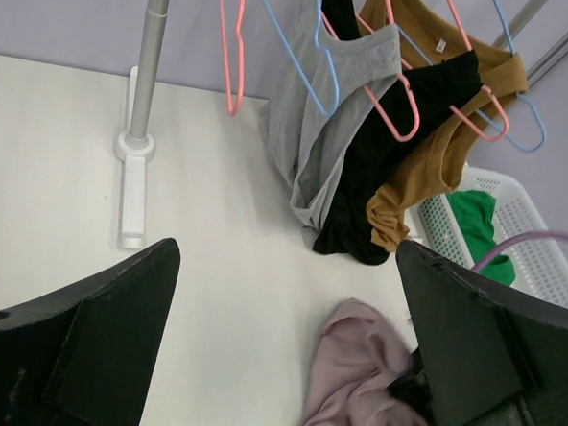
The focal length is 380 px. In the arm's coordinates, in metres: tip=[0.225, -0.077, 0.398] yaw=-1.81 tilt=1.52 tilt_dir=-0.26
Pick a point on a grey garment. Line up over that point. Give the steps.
Grey garment: pixel (308, 143)
Going straight down, the gripper lands at: (169, 401)
Offset right in the image ~ 0.104 m
Offset up in the image ~ 0.305 m
Image right, in the arm's axes = (cos(yaw), sin(yaw)) = (cos(-1.81), sin(-1.81)) = (-0.237, -0.972)
Image up, in the arm's axes = (-sin(yaw), cos(yaw)) = (0.972, -0.237)
Move = offset right * image right + offset up * image up = 0.104 * (-0.237, -0.972) + 0.305 * (0.972, -0.237) = (0.272, -0.173) m
New position = tip + move = (0.225, -0.077) + (0.272, -0.173) = (0.497, -0.250) m
Length of the move = sqrt(0.272**2 + (-0.173)**2) = 0.322 m
Lined up to begin with (within 0.02 m)? 0.322 >= 0.02, so no
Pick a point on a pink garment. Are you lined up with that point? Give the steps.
Pink garment: pixel (362, 354)
Going straight down, the gripper lands at: (169, 401)
Offset right in the image ~ 0.251 m
Offset up in the image ~ 0.075 m
Image right, in the arm's axes = (cos(yaw), sin(yaw)) = (cos(-1.81), sin(-1.81)) = (-0.237, -0.972)
Image up, in the arm's axes = (-sin(yaw), cos(yaw)) = (0.972, -0.237)
Move = offset right * image right + offset up * image up = 0.251 * (-0.237, -0.972) + 0.075 * (0.972, -0.237) = (0.013, -0.262) m
New position = tip + move = (0.225, -0.077) + (0.013, -0.262) = (0.238, -0.339) m
Length of the move = sqrt(0.013**2 + (-0.262)**2) = 0.262 m
Lined up (within 0.02 m)? 0.262 >= 0.02, so no
